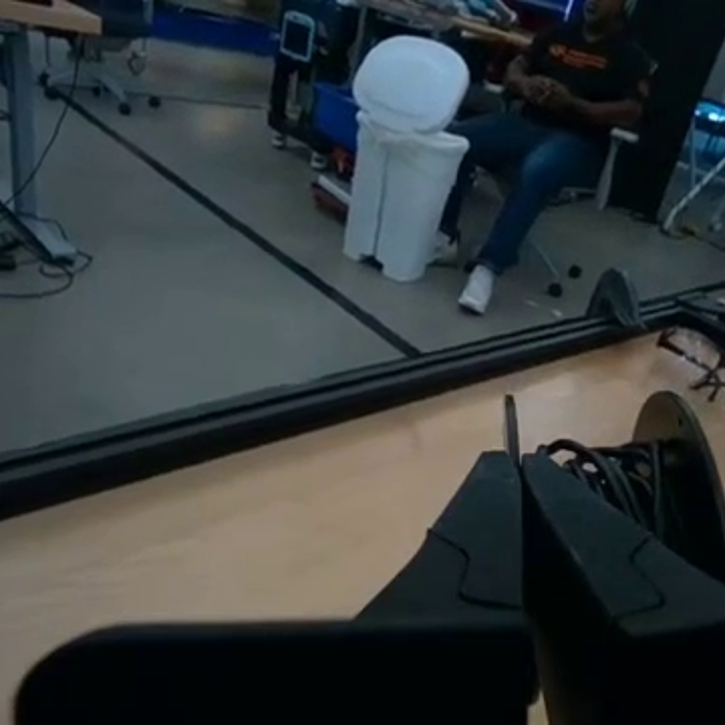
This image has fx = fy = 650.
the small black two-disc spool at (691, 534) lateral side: right
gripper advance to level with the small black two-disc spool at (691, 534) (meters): 0.010
